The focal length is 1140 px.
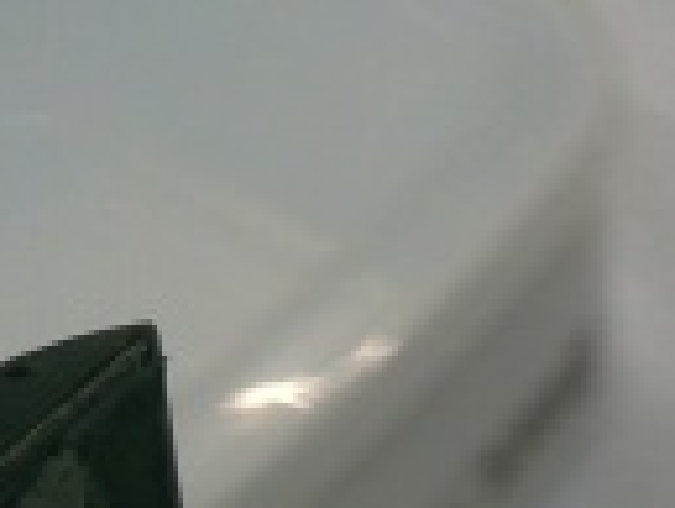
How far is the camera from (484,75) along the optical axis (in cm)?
24.5

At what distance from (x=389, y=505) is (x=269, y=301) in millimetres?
51

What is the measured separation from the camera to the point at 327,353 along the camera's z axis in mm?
207

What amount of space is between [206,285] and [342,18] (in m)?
0.078

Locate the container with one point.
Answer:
[49, 243]

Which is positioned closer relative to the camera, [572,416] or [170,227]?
[572,416]

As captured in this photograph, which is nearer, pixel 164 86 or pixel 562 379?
pixel 562 379

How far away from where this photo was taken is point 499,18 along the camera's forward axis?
0.256 m

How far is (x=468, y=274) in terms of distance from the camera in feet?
0.689

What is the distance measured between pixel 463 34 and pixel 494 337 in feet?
0.278

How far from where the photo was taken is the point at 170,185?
0.246 metres

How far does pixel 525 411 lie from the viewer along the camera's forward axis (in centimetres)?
18.8

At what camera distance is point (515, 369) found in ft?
0.635

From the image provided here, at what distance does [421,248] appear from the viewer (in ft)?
0.712

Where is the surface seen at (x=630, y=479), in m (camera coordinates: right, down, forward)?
(0.046, 0.036, 0.174)

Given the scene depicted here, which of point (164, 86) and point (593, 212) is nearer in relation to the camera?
point (593, 212)

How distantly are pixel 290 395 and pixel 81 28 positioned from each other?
4.95 inches

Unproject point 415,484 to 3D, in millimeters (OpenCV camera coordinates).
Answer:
(13, 37, 184)
